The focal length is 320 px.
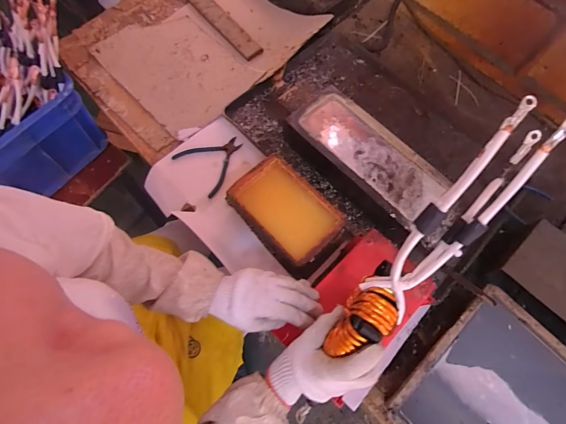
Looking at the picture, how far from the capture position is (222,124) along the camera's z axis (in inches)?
28.54

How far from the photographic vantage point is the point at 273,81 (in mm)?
743

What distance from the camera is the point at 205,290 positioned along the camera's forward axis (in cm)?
44.2

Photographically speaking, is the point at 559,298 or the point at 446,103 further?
the point at 446,103

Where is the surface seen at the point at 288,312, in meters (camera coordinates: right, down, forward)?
(0.008, 0.140, 0.450)

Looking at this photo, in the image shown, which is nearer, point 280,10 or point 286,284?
point 286,284

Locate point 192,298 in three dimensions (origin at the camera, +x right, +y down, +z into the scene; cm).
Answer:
(-12.1, 11.6, 43.6)

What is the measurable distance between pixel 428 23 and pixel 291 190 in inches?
25.87

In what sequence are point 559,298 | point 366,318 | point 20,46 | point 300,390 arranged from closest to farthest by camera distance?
point 366,318 → point 300,390 → point 559,298 → point 20,46

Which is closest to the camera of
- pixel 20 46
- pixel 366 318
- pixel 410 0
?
pixel 366 318

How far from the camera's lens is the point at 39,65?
2.123 feet

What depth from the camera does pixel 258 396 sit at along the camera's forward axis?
0.41 m

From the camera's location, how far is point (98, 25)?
85.1 cm

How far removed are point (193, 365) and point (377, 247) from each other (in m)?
0.38

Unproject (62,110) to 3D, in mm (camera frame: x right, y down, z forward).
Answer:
(-461, -212, 679)

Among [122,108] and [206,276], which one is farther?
[122,108]

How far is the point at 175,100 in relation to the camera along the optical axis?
79.2 centimetres

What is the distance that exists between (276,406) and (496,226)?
54.6 centimetres

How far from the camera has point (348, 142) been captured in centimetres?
64.2

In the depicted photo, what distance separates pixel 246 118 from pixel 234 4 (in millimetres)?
419

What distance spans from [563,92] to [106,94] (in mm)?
1092

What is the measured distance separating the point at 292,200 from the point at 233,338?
0.28 meters

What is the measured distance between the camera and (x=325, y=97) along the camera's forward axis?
679 millimetres
